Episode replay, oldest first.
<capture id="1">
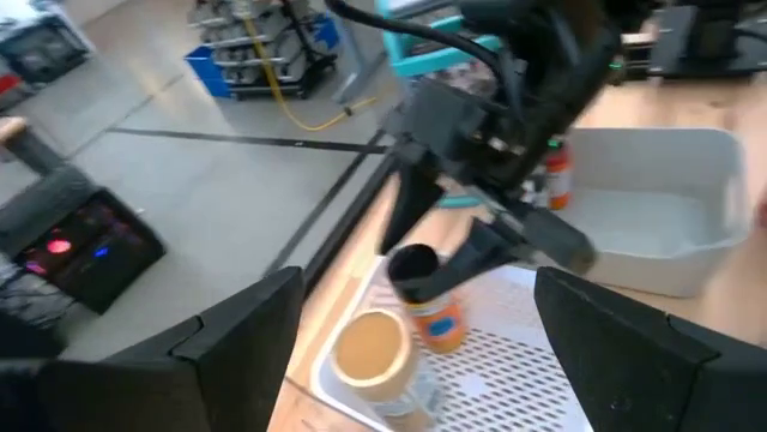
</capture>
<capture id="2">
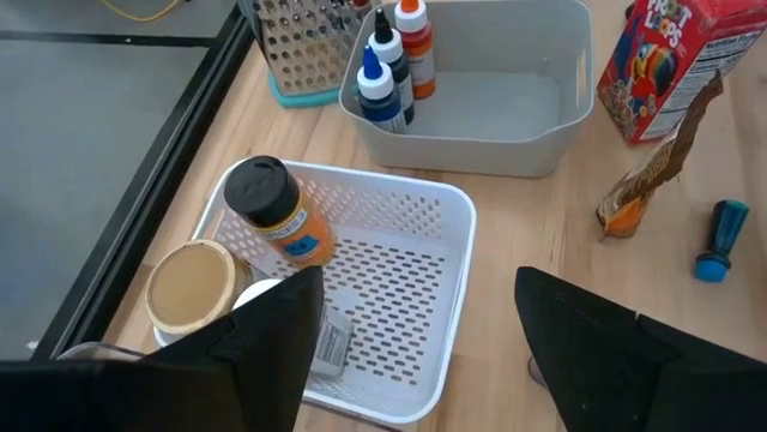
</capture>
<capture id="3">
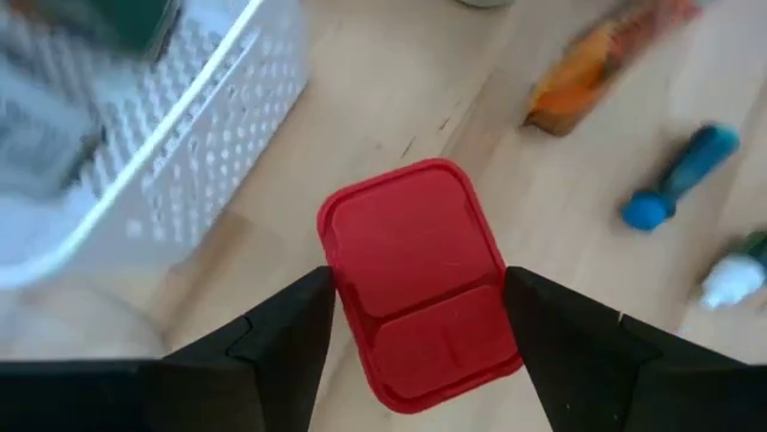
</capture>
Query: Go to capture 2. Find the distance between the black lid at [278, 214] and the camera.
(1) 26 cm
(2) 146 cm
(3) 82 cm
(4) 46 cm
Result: 1
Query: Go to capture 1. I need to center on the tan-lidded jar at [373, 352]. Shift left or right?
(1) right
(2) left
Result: 2
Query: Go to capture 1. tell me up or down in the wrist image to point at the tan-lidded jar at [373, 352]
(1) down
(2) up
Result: 1
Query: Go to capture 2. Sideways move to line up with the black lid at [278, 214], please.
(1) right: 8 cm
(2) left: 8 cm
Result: 2
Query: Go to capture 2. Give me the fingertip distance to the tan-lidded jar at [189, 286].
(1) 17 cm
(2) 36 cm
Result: 1
